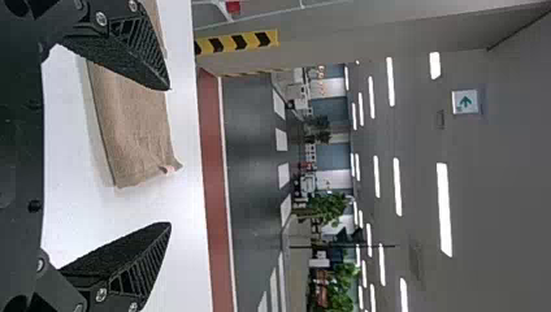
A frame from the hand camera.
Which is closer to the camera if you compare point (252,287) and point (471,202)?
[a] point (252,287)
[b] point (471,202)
b
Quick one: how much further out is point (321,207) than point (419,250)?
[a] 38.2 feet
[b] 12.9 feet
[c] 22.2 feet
b
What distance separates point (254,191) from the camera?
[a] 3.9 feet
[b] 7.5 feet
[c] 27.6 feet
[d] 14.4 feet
d
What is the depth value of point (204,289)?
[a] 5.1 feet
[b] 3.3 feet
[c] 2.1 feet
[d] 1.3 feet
c
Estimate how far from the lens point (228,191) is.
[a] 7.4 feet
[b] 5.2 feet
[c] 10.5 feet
c
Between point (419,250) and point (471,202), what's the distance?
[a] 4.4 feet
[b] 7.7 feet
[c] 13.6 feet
b
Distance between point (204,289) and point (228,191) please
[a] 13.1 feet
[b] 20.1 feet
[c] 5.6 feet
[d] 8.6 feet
d
